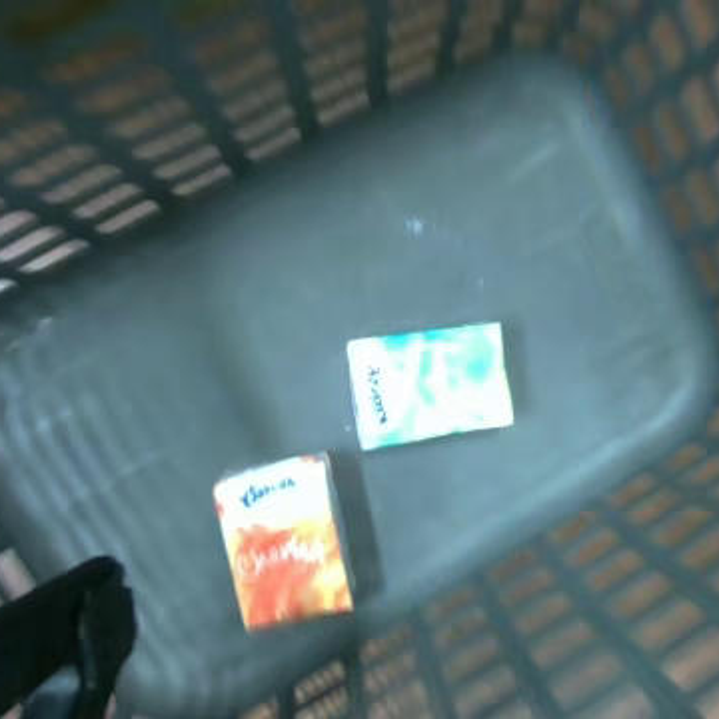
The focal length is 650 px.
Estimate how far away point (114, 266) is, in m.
0.31
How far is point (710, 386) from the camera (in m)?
0.35
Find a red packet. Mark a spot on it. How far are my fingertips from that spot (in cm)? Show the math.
Where the fingertips would meet: at (446, 590), depth ≈ 9.5 cm
Red packet: at (276, 508), depth ≈ 30.3 cm
Ahead = object depth - fingertip depth = 30.3 - 9.5 = 20.8 cm
Right of the fingertips ≈ -8.2 cm
Down from the fingertips ≈ 3.5 cm
Distance = sqrt(ahead^2 + right^2 + down^2) = sqrt(20.8^2 + (-8.2)^2 + 3.5^2) = 22.6 cm
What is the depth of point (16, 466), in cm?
30.9
